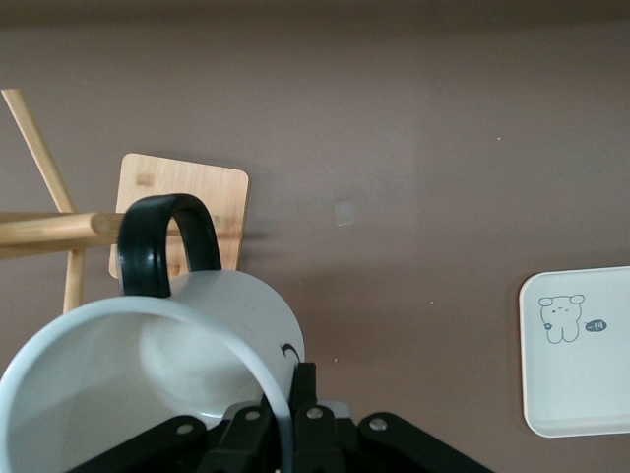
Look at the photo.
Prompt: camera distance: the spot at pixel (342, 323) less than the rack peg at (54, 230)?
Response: No.

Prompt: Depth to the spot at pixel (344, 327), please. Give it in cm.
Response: 49.6 cm.

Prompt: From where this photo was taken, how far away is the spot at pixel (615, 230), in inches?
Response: 19.2 in.

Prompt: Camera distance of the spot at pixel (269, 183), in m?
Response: 0.485 m.

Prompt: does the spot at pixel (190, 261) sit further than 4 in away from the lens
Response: Yes.

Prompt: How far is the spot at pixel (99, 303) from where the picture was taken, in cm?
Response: 12.5 cm.

